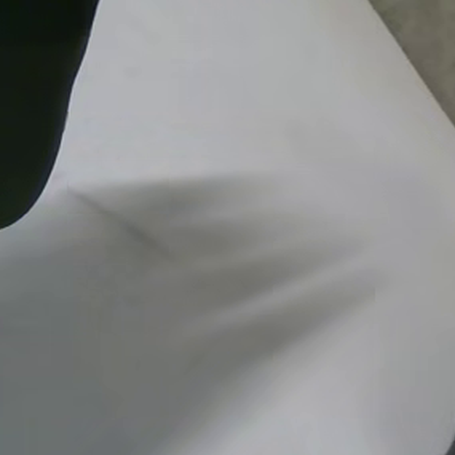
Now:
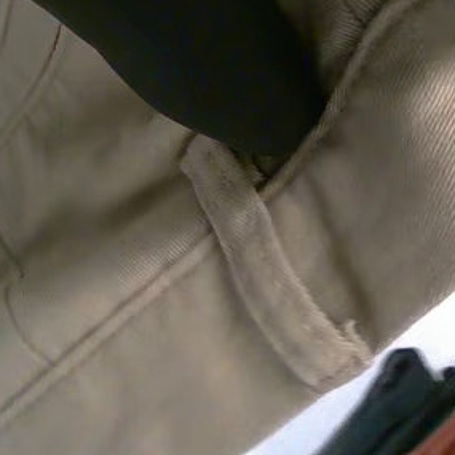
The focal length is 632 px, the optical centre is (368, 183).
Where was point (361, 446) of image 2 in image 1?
out of view
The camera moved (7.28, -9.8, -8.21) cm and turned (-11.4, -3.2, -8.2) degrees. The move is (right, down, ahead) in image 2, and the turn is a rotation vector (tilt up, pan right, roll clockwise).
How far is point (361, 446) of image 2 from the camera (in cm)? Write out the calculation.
Match in image 1: out of view, so can't triangulate
Estimated depth: about 39.2 cm
